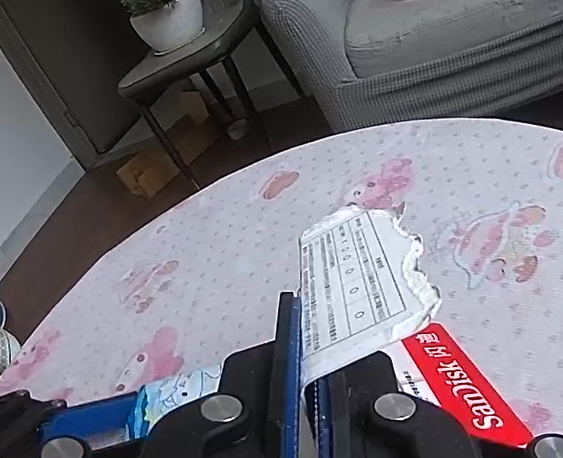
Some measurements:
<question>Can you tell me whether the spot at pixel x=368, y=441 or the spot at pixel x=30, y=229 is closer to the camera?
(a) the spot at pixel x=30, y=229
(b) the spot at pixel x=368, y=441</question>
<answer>b</answer>
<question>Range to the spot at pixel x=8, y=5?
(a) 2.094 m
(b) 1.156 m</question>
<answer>a</answer>
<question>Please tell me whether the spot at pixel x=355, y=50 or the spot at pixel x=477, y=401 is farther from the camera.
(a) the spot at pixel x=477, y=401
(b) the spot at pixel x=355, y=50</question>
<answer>b</answer>
